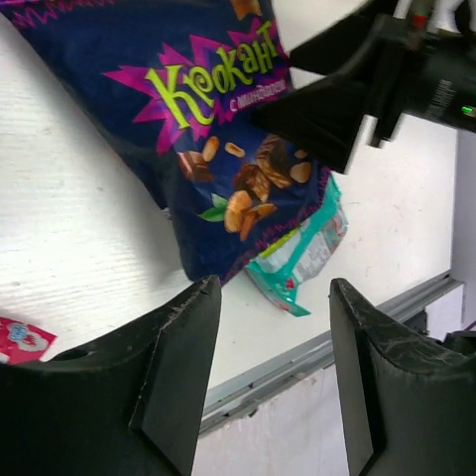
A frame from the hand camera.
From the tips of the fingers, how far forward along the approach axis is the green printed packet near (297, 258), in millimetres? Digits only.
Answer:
149
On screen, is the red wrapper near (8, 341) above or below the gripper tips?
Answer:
below
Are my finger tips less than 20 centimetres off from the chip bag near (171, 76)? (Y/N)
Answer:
Y
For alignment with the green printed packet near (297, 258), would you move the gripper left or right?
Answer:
right
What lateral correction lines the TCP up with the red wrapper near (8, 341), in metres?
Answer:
left: 0.160
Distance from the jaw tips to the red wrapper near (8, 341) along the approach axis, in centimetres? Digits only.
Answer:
1.5
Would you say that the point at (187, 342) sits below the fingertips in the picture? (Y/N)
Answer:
Y
